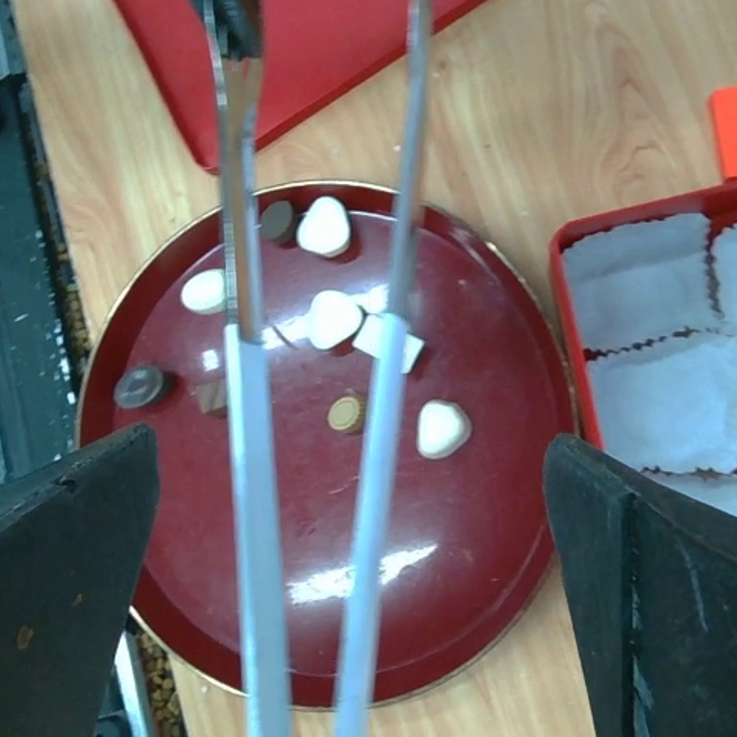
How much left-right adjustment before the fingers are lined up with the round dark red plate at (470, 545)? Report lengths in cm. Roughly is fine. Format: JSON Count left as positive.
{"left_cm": -6}

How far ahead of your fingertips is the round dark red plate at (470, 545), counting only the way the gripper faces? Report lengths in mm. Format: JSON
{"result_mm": 79}

